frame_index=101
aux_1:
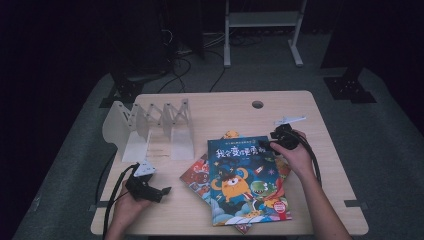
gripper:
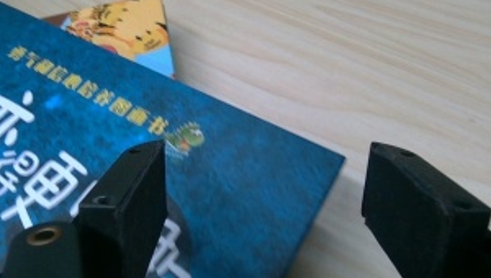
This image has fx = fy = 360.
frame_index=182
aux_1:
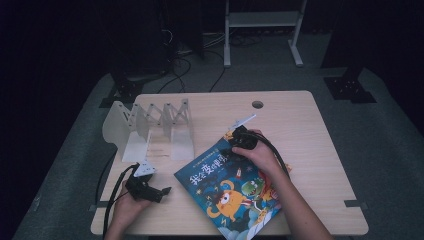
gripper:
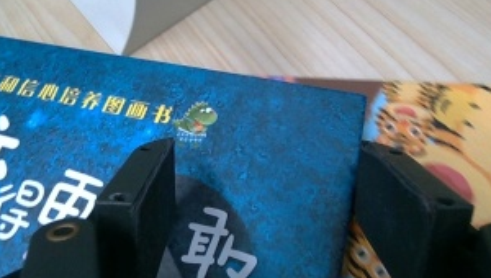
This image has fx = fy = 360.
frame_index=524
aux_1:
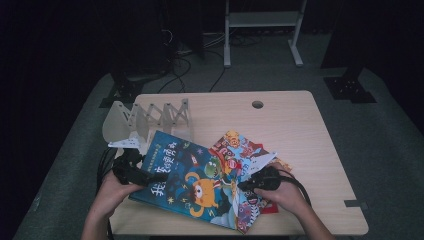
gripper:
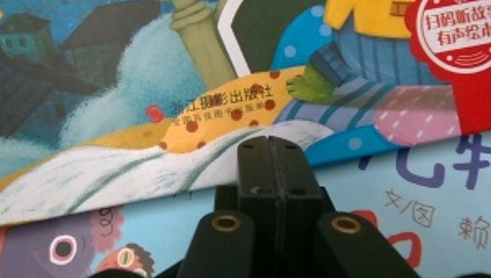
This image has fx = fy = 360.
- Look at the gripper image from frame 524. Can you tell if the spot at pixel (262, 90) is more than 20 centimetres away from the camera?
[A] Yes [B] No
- B
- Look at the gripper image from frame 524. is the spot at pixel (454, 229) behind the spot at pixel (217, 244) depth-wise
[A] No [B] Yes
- B
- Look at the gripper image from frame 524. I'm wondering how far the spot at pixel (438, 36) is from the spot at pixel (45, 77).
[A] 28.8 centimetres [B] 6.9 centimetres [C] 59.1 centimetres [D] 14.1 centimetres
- D
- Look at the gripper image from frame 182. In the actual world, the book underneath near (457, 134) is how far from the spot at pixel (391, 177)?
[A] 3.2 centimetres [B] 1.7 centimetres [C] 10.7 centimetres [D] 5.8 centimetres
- D
